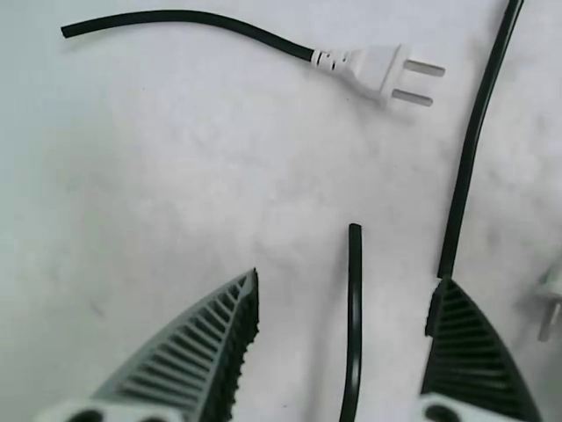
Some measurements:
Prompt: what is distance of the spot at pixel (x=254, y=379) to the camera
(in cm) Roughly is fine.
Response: 16 cm

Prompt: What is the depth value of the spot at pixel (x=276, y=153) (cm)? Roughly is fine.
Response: 17 cm

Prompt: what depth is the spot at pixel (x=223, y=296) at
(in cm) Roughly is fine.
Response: 11 cm

